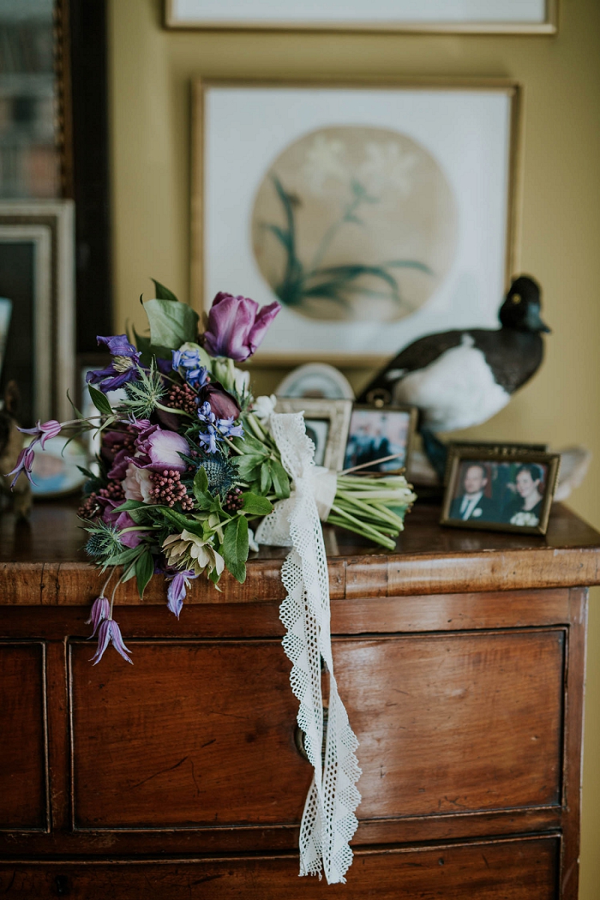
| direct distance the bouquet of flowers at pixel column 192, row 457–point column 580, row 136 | 69.3 cm |
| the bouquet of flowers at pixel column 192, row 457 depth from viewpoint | 75.7 cm |
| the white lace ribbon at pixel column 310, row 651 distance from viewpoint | 76.4 cm |
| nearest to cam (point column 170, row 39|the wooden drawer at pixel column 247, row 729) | the wooden drawer at pixel column 247, row 729 |
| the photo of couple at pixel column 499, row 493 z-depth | 88.7 cm |
